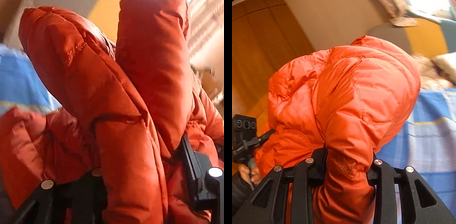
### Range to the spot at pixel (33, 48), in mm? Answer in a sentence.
The spot at pixel (33, 48) appears at a camera distance of 94 mm.

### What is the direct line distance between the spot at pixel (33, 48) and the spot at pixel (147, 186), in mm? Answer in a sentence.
In the real scene, the spot at pixel (33, 48) and the spot at pixel (147, 186) are separated by 98 mm, point to point.

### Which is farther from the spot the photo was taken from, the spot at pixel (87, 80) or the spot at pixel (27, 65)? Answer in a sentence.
Out of the spot at pixel (87, 80) and the spot at pixel (27, 65), the one further from the camera is the spot at pixel (27, 65).

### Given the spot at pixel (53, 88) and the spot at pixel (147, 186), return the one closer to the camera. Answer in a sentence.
Between the spot at pixel (53, 88) and the spot at pixel (147, 186), the one closer to the camera is the spot at pixel (147, 186).

